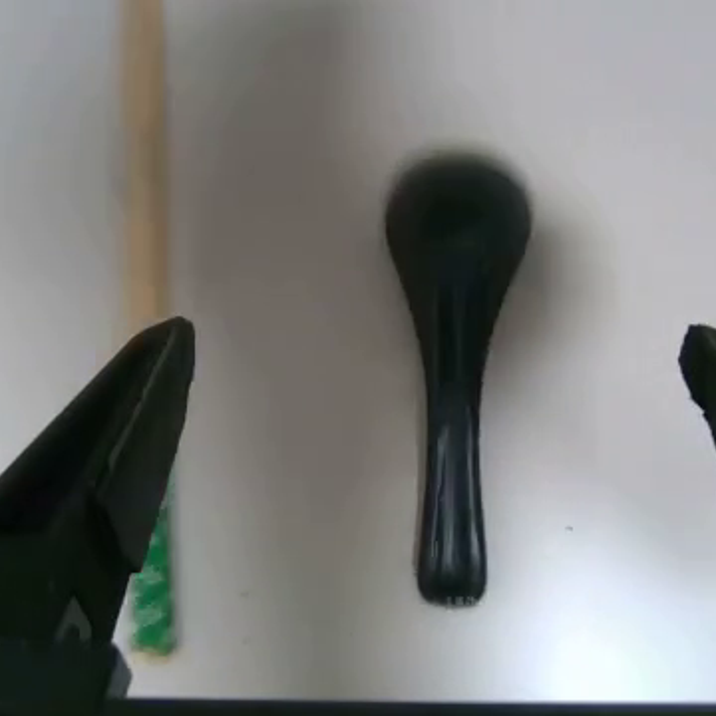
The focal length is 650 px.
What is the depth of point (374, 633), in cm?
21.7
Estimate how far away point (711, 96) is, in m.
0.22
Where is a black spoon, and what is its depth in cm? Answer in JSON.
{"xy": [450, 416], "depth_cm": 20.9}
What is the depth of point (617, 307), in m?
0.23
